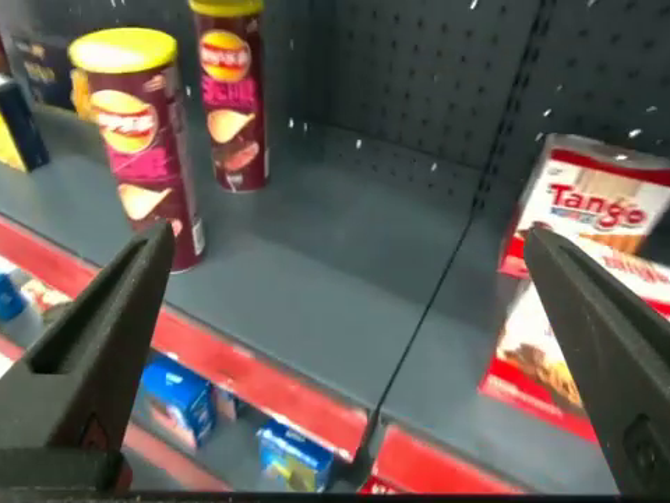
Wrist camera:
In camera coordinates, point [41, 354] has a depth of 76mm.
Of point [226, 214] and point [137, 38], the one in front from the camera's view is point [137, 38].
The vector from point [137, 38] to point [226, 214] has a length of 212mm.
